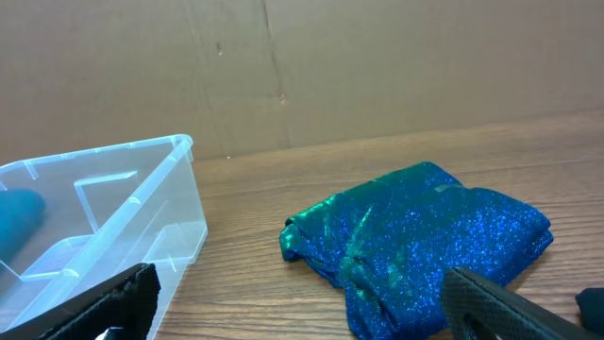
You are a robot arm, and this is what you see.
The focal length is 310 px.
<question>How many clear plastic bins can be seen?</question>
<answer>There is one clear plastic bin.</answer>
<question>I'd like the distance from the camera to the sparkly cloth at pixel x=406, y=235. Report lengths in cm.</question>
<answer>about 28.9 centimetres</answer>
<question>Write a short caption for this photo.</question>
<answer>Shiny cloth beside a clear bin</answer>
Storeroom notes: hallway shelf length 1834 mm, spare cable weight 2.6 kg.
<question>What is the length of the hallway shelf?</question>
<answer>1834 mm</answer>
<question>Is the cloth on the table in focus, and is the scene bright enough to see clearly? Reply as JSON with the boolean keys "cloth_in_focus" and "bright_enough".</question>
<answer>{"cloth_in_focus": true, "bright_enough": true}</answer>
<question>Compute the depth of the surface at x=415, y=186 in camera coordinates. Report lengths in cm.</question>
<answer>about 36.2 centimetres</answer>
